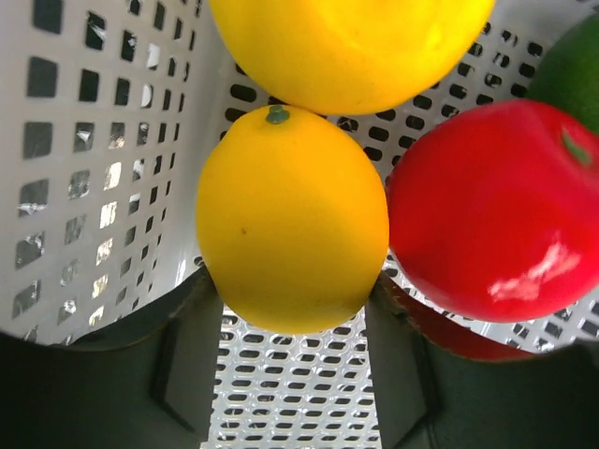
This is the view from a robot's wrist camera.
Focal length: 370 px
How much farther than pixel (409, 403) is pixel (210, 359) from the camera (centimetres)? Round it. 3
For this image, is pixel (301, 57) less than 20 centimetres away from the camera? Return a boolean. True
Give me the range from the camera to pixel (450, 62). Report lengths in centimetres. Round it. 10
For this image, determine the depth of pixel (445, 274). Report lengths in centimetres. Round it. 12
How far away from the viewer does pixel (511, 129) sit (centimetres)? Round it. 12
